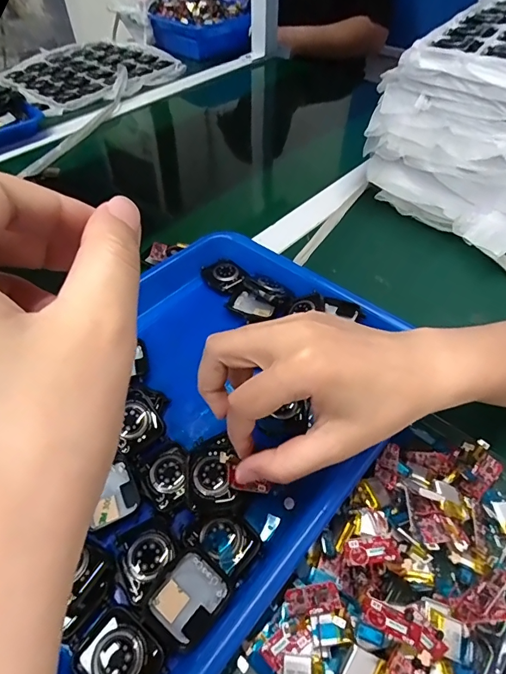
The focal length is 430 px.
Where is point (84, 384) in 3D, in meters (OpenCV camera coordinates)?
(-0.037, 0.010, 0.094)

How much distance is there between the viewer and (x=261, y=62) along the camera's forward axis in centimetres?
85.3

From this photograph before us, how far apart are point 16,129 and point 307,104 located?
2.881ft

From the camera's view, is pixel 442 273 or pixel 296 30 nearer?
pixel 442 273

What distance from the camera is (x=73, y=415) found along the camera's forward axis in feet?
0.292

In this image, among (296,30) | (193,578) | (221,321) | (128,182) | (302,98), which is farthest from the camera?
(128,182)

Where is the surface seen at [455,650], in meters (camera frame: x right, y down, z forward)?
(0.108, 0.167, 0.235)

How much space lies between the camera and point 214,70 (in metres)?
0.801

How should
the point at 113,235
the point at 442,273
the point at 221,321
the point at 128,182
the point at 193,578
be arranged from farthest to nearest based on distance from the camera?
1. the point at 128,182
2. the point at 442,273
3. the point at 221,321
4. the point at 193,578
5. the point at 113,235

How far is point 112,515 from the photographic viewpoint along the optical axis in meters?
0.270

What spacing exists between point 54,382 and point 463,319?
409 millimetres

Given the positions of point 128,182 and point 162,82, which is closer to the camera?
point 162,82

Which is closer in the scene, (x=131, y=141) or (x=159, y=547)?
(x=159, y=547)

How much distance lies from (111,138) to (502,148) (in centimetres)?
185.8

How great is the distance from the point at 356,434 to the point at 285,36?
1.030m

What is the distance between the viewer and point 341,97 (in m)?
1.196

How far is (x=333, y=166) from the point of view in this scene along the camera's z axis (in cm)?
142.4

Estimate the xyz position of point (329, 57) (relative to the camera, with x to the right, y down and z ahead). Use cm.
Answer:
(18.6, -67.9, 102.9)

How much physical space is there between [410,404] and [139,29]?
100.0cm

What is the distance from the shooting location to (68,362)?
93 millimetres

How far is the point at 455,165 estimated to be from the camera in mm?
437

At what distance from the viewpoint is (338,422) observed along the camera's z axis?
223mm

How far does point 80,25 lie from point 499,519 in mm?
2198
